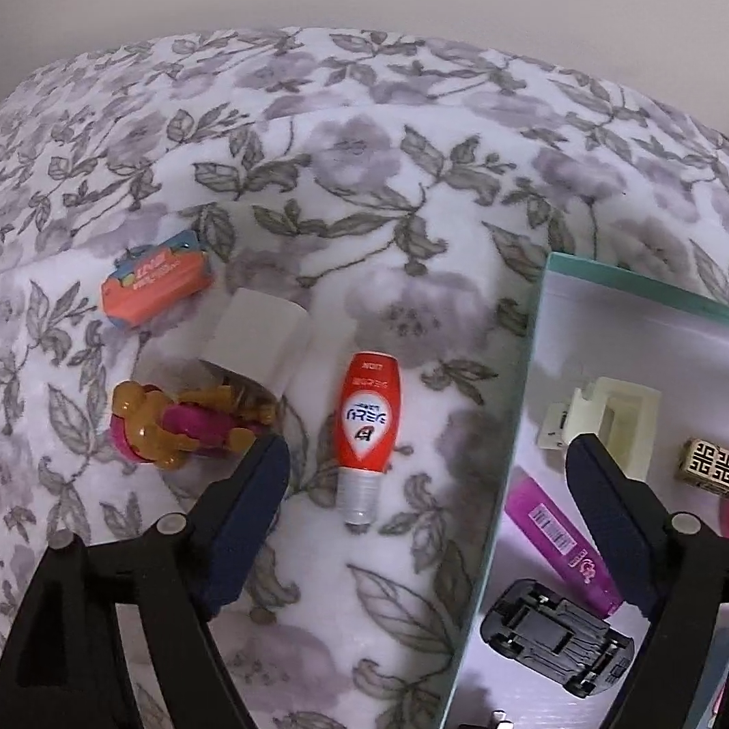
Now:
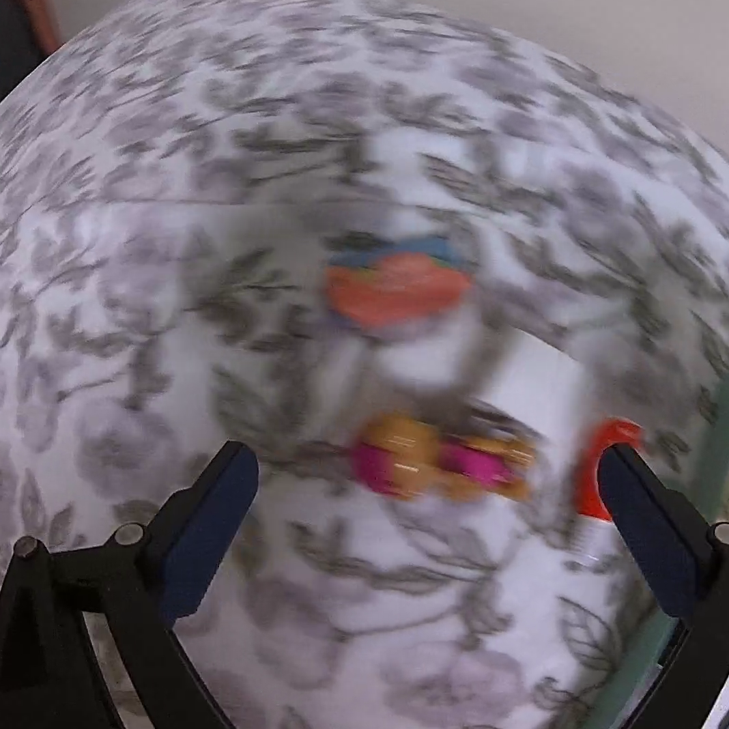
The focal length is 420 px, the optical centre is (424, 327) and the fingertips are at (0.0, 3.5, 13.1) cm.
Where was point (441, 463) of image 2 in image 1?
[166, 423]
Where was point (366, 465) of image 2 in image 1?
[118, 436]
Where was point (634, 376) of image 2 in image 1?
[400, 306]
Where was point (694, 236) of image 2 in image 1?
[483, 147]
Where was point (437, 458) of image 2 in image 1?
[162, 419]
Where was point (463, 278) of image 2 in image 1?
[205, 258]
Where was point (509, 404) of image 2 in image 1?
[218, 358]
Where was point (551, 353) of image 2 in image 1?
[267, 301]
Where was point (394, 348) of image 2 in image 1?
[161, 336]
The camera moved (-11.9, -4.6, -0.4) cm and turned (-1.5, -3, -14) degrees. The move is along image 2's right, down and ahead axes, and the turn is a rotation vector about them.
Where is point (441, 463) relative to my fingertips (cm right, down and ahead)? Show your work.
Match in image 1: (166, 423)
Lens distortion: too large to triangulate
Depth ~ 16.3 cm
Right of the camera ~ 0.7 cm
Down from the camera ~ 5.5 cm
Offset = (right, down, depth) - fingertips = (0.7, 5.5, 16.3) - (0.0, 3.5, 13.1) = (0.7, 2.0, 3.2) cm
Is that point where the fingertips would close? no
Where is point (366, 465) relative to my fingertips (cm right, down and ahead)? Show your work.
Match in image 1: (118, 436)
Lens distortion: too large to triangulate
Depth ~ 16.4 cm
Right of the camera ~ -2.4 cm
Down from the camera ~ 5.6 cm
Offset = (right, down, depth) - fingertips = (-2.4, 5.6, 16.4) - (0.0, 3.5, 13.1) = (-2.4, 2.1, 3.3) cm
Is that point where the fingertips would close? no
